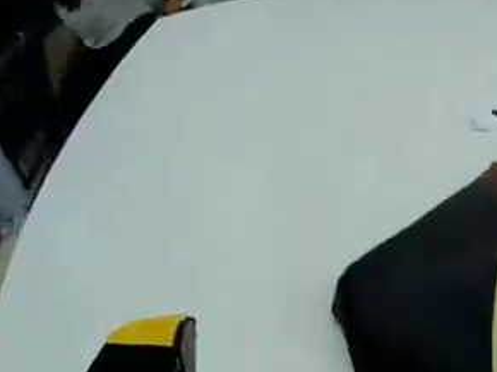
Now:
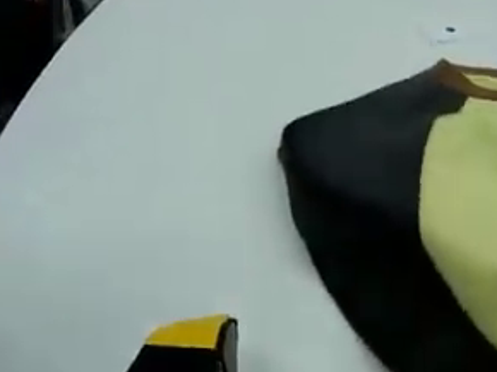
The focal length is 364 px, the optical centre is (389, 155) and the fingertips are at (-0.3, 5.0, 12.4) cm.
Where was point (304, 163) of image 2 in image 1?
[366, 327]
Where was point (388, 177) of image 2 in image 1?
[456, 330]
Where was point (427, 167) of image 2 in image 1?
[495, 314]
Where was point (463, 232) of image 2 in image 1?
out of view
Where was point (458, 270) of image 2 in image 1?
out of view
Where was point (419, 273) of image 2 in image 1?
out of view
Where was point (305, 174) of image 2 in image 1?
[369, 343]
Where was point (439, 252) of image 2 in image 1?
out of view
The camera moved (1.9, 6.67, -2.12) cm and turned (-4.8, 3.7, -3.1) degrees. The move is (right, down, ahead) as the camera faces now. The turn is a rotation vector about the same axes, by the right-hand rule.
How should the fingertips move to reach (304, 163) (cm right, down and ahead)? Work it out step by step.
Match in image 1: (366, 327)
Lens distortion: too large to triangulate
Estimated depth ≈ 18.6 cm
Right of the camera ≈ -4.5 cm
Down from the camera ≈ 0.4 cm
From the fingertips = (right, down, depth) - fingertips = (-4.5, 0.4, 18.6) - (-0.3, 5.0, 12.4) = (-4.2, -4.6, 6.2) cm
Between the fingers? no
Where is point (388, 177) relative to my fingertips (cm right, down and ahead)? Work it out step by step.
Match in image 1: (456, 330)
Lens distortion: too large to triangulate
Estimated depth ≈ 19.6 cm
Right of the camera = (x - centre x) · depth / focal length = (388 - 389) · 19.6 / 364 = -0.1 cm
Down from the camera = (y - centre y) · depth / focal length = (177 - 155) · 19.6 / 364 = 1.2 cm
From the fingertips = (right, down, depth) - fingertips = (-0.1, 1.2, 19.6) - (-0.3, 5.0, 12.4) = (0.2, -3.8, 7.2) cm
Between the fingers? no
